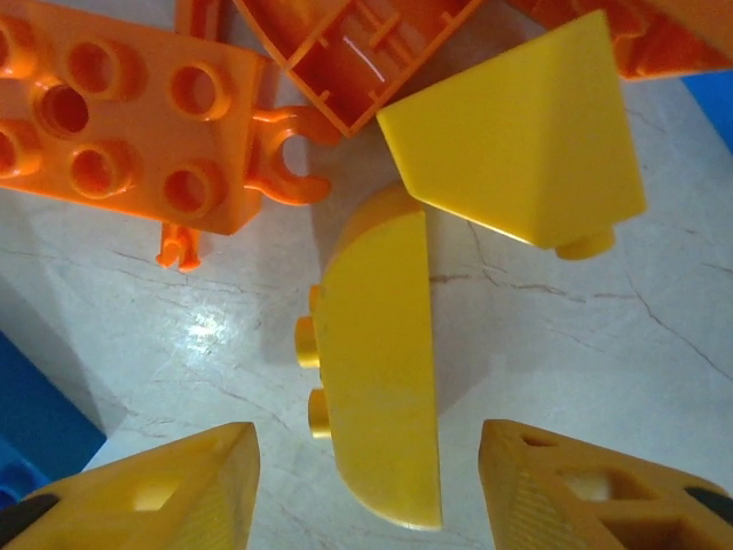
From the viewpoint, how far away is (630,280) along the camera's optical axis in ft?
0.333

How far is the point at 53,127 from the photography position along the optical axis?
0.250 ft

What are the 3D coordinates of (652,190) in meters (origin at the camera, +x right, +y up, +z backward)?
(0.062, 0.018, -0.094)

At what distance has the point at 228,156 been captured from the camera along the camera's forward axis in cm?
7.6

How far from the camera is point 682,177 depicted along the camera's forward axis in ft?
0.305

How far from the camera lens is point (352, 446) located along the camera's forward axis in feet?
0.274

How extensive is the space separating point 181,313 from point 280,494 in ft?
0.198

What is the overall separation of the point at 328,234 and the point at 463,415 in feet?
0.192

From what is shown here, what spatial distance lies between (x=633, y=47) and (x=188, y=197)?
8.1 cm

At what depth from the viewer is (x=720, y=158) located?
9.1 centimetres

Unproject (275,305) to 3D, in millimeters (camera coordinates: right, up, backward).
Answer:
(-20, -7, -107)

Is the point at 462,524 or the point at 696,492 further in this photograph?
the point at 462,524

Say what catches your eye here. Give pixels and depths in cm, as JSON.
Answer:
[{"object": "round-topped yellow brick", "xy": [378, 378], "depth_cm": 7.8}]

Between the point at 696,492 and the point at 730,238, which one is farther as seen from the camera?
the point at 730,238

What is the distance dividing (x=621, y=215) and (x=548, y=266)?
0.035 m

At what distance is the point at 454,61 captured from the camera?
0.087 meters

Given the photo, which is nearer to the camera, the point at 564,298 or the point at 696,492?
the point at 696,492

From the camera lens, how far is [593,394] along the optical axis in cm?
11.2
